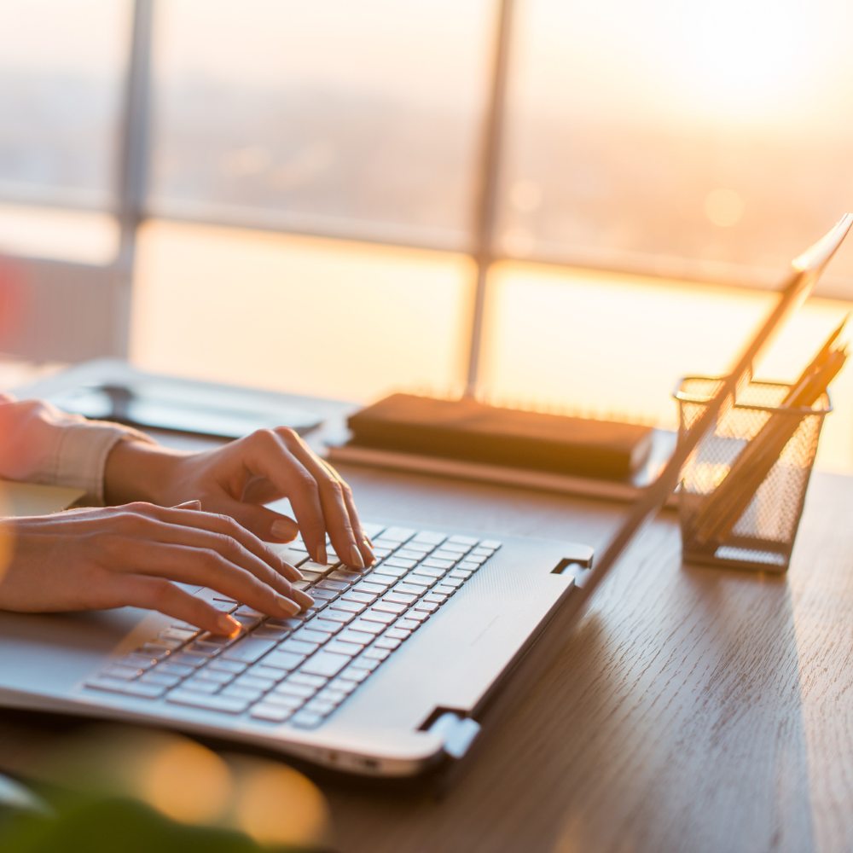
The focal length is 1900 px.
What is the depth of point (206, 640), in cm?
92.0
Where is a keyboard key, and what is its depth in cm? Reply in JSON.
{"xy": [208, 701], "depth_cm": 86.1}
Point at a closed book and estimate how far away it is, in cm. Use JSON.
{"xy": [501, 435], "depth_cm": 135.7}
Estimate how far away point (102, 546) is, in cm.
95.9
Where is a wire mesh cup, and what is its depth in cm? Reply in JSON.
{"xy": [745, 475], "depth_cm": 115.7}
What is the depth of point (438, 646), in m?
0.946
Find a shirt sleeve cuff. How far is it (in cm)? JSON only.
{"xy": [89, 455], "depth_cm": 122.6}
